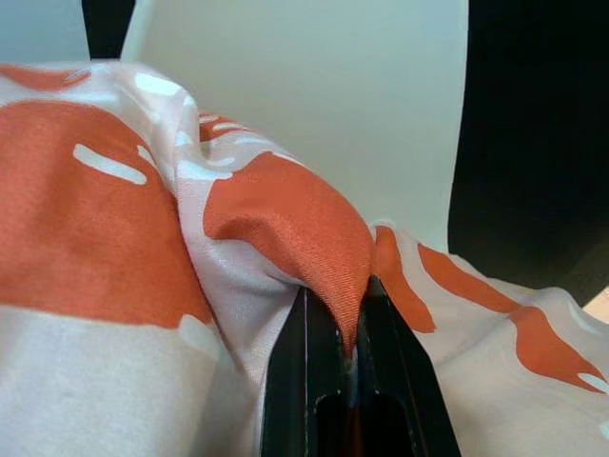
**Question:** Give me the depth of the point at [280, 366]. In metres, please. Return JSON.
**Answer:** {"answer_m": 0.071}

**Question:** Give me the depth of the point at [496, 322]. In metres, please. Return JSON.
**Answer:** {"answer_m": 0.137}

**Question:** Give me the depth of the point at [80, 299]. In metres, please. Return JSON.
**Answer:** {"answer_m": 0.073}

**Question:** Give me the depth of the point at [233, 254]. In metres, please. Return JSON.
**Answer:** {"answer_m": 0.094}

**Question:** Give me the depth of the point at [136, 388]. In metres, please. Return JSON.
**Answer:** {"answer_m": 0.067}

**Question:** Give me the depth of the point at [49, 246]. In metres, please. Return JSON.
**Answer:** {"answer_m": 0.077}

